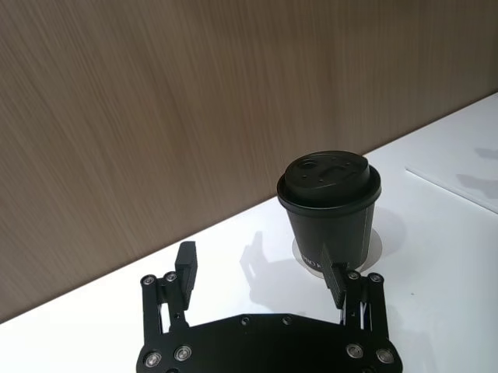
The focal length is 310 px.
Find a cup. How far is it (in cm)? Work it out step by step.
Position in the image: (327, 189)
Edges: (288, 215), (374, 206)
Size in the image = √((374 − 288)² + (215 − 206)²) = 86 px
True size ≈ 6.7 cm
Distance = focal length × true size ÷ size in the image = 310 × 6.7 ÷ 86 = 24.2 cm
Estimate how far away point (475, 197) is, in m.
0.360
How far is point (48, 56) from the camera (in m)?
0.272
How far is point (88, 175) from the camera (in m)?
0.327
